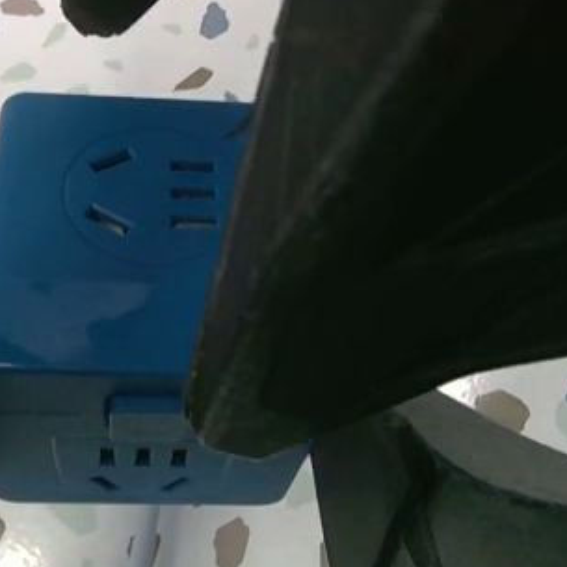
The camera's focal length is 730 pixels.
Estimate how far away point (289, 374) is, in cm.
6.6
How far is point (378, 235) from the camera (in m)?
0.05
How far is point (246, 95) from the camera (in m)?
0.31
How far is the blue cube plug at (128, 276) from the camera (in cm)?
13.4
